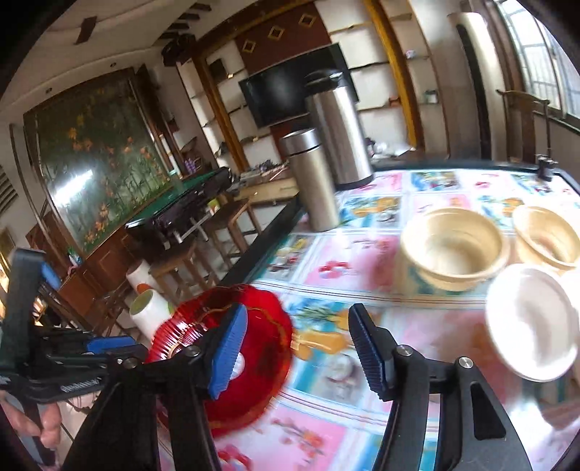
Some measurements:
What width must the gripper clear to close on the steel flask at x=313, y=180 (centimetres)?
6.1 centimetres
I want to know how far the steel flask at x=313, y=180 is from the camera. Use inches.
That's 14.4 inches.
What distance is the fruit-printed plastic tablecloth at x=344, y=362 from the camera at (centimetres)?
Maybe 20.3 centimetres.
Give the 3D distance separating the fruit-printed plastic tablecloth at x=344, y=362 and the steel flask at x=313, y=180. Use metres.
Close to 0.282 metres.
